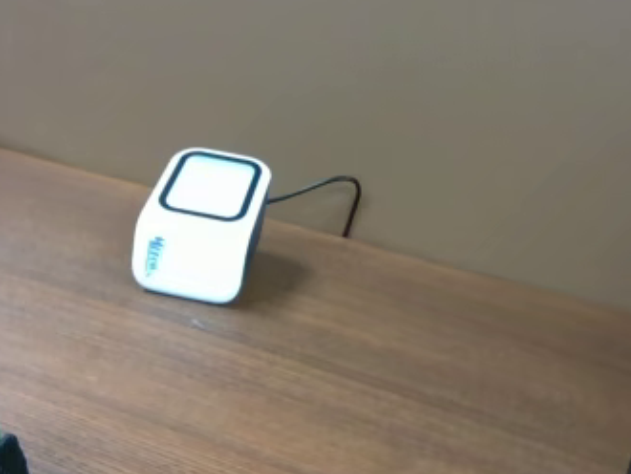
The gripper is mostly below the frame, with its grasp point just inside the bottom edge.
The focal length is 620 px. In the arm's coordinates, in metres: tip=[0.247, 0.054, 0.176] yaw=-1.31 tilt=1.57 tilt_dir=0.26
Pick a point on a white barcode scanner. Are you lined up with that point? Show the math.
White barcode scanner: at (201, 216)
Spot straight below the gripper: below the picture
Gap right in the picture ≈ -0.080 m
Gap up in the picture ≈ 0.382 m
Picture right, in the arm's axes = (cos(yaw), sin(yaw)) = (cos(-1.31), sin(-1.31)) = (0.258, -0.966)
Picture up, in the arm's axes = (-sin(yaw), cos(yaw)) = (0.966, 0.258)
Move = gap right * picture right + gap up * picture up = -0.080 * (0.258, -0.966) + 0.382 * (0.966, 0.258) = (0.348, 0.176) m
Goal = tip + move = (0.247, 0.054) + (0.348, 0.176) = (0.595, 0.230) m
Length of the move = sqrt(0.348^2 + 0.176^2) = 0.390 m
Lined up (within 0.02 m)? 0.390 >= 0.02, so no
